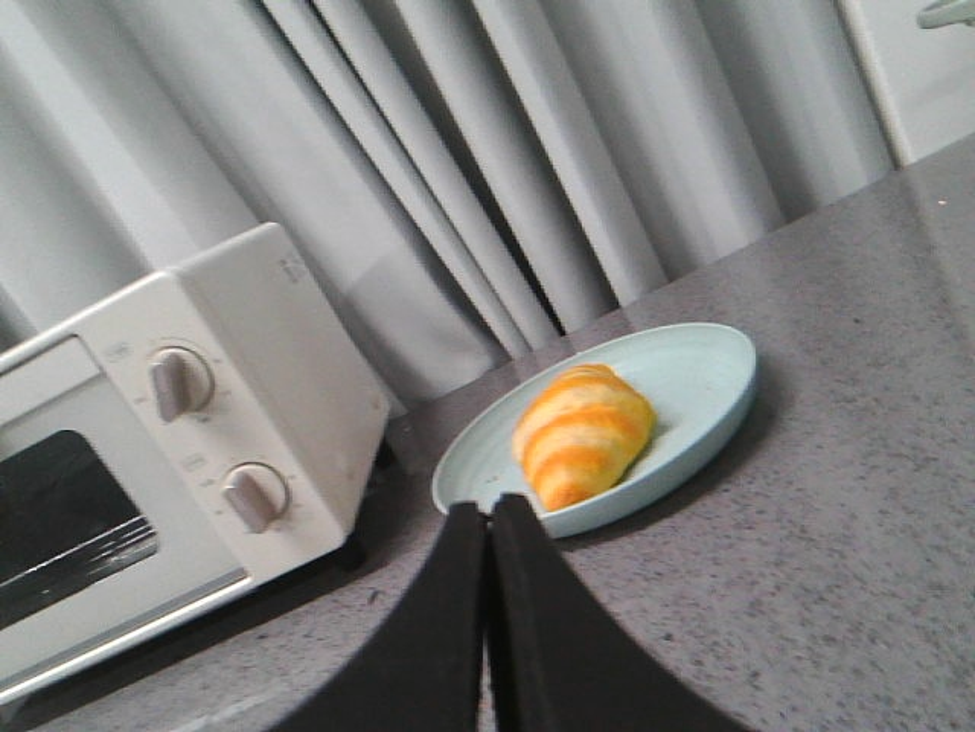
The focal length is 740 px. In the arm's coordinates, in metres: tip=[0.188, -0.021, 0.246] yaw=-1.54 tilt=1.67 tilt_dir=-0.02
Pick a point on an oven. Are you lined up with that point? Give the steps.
Oven: pixel (169, 443)
Where the gripper would land if it went straight down: below the image
Gap right in the image ≈ -0.194 m
Gap up in the image ≈ 0.279 m
Image right, in the arm's axes = (cos(yaw), sin(yaw)) = (cos(-1.54), sin(-1.54)) = (0.031, -1.000)
Image up, in the arm's axes = (-sin(yaw), cos(yaw)) = (1.000, 0.031)
Move = gap right · image right + gap up · image up = -0.194 · (0.031, -1.000) + 0.279 · (1.000, 0.031) = (0.273, 0.203) m
Goal = tip + move = (0.188, -0.021) + (0.273, 0.203) = (0.461, 0.182) m
Length of the move = √(0.273² + 0.203²) = 0.340 m
Lined up (within 0.02 m)? 0.340 ≥ 0.02, so no
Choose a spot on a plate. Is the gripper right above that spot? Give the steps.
Plate: pixel (700, 382)
Where the gripper would land if it went straight down: below the image
Gap right in the image ≈ 0.076 m
Gap up in the image ≈ 0.320 m
Image right, in the arm's axes = (cos(yaw), sin(yaw)) = (cos(-1.54), sin(-1.54)) = (0.031, -1.000)
Image up, in the arm's axes = (-sin(yaw), cos(yaw)) = (1.000, 0.031)
Move = gap right · image right + gap up · image up = 0.076 · (0.031, -1.000) + 0.320 · (1.000, 0.031) = (0.322, -0.066) m
Goal = tip + move = (0.188, -0.021) + (0.322, -0.066) = (0.510, -0.087) m
Length of the move = √(0.322² + (-0.066)²) = 0.329 m
Lined up (within 0.02 m)? 0.329 ≥ 0.02, so no
